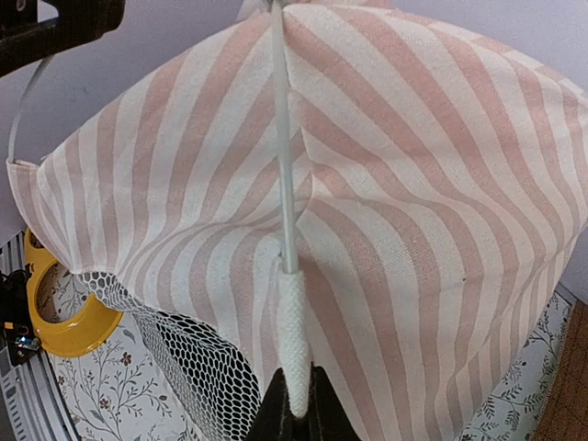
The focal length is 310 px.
**Question:** Is it the case that pixel [103, 76] is closer to the camera than pixel [78, 320]? Yes or no?
**Answer:** no

**Question:** please estimate depth for pixel [122, 379]
I need it in cm.
**Answer:** 35.3 centimetres

**Question:** Of pixel [481, 23] and pixel [108, 82], which sits deeper in the scene?
**Answer:** pixel [108, 82]

**Question:** At what distance from the camera does pixel [495, 427] appear? I need it in cm.
**Answer:** 29.0 centimetres

**Question:** Work out how far pixel [34, 149] is from the camera's viewpoint. I need it in cm.
**Answer:** 46.6 centimetres

**Question:** How far apart are pixel [108, 82] and pixel [481, 23] in real space, point to point? I need it in cm.
**Answer:** 65.7 centimetres

